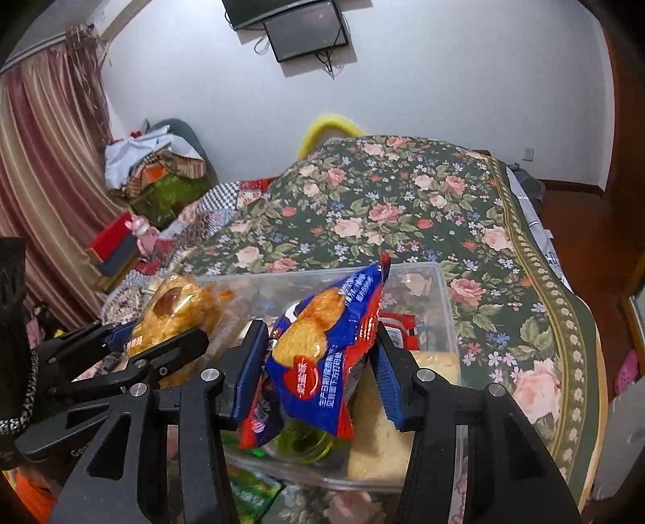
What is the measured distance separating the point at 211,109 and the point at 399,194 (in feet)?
4.832

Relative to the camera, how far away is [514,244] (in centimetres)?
30.4

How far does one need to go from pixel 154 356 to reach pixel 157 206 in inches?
61.80

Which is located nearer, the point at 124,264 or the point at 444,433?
the point at 444,433

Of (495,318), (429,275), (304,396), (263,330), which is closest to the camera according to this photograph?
(304,396)

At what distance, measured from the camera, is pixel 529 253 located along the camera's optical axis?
0.893ft

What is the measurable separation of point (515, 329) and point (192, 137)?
184.4 cm

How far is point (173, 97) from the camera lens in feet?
4.008

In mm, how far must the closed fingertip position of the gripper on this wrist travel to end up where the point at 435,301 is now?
94

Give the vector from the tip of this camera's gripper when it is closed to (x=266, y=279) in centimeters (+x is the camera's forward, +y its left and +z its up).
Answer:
(8.8, 4.4, 2.6)

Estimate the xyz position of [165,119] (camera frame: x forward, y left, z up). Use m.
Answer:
(1.350, 1.097, 1.089)

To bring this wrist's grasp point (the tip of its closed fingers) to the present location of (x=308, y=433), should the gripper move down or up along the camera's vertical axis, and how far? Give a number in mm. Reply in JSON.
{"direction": "down", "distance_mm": 82}

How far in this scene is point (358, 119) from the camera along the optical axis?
1216 mm

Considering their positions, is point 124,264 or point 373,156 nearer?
point 373,156

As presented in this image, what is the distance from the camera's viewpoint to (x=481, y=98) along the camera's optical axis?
0.905 metres

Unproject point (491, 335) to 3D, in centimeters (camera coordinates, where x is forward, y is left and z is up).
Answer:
(18.9, -17.0, -6.6)

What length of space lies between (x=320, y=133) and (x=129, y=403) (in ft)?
4.951

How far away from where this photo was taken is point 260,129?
1360mm

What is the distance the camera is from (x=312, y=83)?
1.104 meters

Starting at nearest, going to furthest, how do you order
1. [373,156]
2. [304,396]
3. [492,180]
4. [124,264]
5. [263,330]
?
[304,396] → [263,330] → [492,180] → [373,156] → [124,264]

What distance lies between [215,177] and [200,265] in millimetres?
1537

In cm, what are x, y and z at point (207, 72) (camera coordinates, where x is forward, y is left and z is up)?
(109.0, 67.6, 122.1)

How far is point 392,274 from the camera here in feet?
0.619

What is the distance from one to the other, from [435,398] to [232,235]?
505 mm

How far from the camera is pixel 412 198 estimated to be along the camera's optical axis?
44.5 cm

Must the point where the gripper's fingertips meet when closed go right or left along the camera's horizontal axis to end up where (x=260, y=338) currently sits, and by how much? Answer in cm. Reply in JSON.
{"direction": "left", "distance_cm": 2.5}

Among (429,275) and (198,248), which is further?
(198,248)
